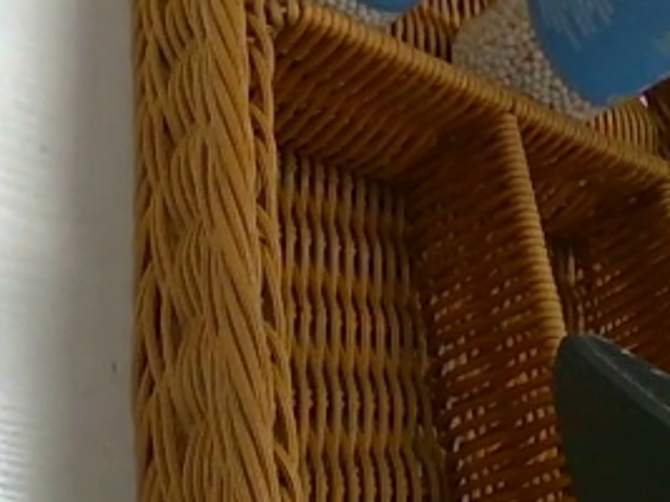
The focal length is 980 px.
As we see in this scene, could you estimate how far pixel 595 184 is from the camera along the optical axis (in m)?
0.347

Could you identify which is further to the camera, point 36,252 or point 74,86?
point 74,86

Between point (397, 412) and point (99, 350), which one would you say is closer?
point (99, 350)

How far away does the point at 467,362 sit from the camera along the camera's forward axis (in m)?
0.294

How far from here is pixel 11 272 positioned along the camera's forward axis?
0.242 metres

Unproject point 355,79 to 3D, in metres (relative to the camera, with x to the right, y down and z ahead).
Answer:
(0.006, -0.049, 0.282)

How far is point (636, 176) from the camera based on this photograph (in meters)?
0.347

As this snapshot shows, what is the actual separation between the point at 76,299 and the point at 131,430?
1.44 inches

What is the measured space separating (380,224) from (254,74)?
3.82 inches

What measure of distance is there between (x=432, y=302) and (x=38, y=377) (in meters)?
0.130

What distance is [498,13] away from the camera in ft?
1.224

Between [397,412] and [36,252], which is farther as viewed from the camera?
[397,412]

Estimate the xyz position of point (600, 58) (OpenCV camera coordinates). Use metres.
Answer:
(0.093, -0.067, 0.345)

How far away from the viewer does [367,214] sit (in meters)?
0.321

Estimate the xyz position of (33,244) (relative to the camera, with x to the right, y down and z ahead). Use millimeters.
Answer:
(-77, -2, 249)

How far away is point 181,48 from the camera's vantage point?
0.269 metres

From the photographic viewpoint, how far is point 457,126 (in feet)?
1.003

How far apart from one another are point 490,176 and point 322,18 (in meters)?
0.077

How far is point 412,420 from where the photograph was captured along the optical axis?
29.3 cm

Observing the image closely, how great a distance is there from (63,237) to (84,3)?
3.18 inches
